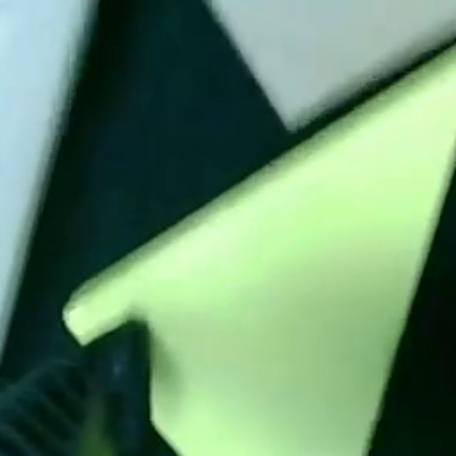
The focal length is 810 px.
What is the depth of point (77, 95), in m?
0.108
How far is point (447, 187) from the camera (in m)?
0.113
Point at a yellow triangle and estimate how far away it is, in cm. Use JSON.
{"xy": [273, 298], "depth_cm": 11.8}
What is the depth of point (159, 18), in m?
0.103
